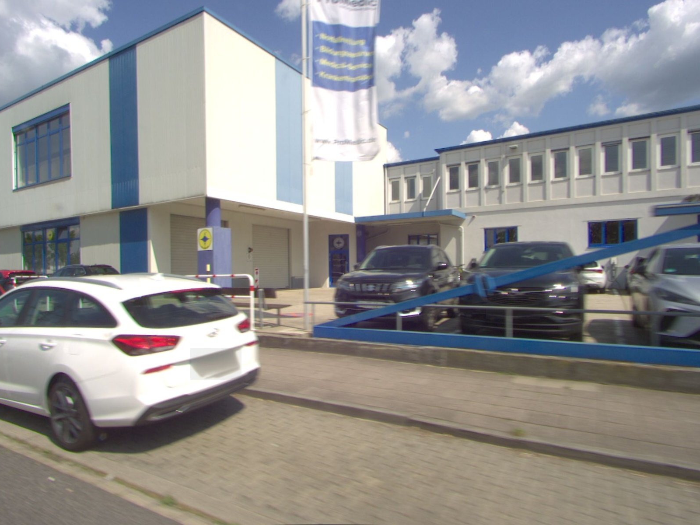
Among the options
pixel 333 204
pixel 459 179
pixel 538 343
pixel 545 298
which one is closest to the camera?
pixel 545 298

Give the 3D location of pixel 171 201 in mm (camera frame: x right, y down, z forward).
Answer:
(-6976, -2281, 16421)

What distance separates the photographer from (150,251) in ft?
57.7

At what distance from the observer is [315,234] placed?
27180 mm

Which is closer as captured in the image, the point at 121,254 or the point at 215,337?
the point at 215,337

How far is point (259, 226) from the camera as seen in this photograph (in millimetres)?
23677

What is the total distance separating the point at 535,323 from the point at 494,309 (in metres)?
0.57

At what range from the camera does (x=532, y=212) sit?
2296cm

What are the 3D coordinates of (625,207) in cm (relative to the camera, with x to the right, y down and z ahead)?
(1287, -248, 2104)

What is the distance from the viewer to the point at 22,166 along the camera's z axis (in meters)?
23.4

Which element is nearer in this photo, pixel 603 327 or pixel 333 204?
pixel 603 327

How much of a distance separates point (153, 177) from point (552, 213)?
1903 cm

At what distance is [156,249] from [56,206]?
7583mm

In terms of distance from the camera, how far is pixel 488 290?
582cm

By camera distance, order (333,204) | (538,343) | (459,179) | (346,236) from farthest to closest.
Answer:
1. (346,236)
2. (459,179)
3. (333,204)
4. (538,343)

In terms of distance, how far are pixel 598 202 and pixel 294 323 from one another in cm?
1849

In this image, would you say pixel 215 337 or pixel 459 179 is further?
pixel 459 179

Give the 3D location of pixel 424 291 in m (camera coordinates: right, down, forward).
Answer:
(1.25, 0.48, 7.34)

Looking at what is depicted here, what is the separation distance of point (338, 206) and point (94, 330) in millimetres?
20363

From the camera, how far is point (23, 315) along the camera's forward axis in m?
4.13

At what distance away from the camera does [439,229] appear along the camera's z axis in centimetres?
2706

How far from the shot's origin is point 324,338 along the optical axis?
7073 millimetres

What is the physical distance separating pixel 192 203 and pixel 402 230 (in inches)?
552
